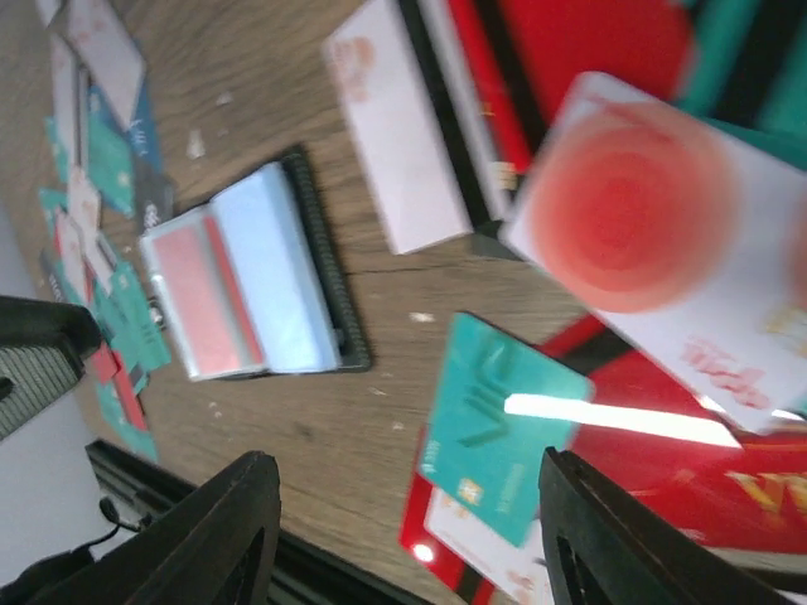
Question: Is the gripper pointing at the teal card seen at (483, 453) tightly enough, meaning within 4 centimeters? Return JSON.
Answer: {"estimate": false}

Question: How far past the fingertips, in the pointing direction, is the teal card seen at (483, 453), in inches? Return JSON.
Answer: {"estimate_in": 3.1}

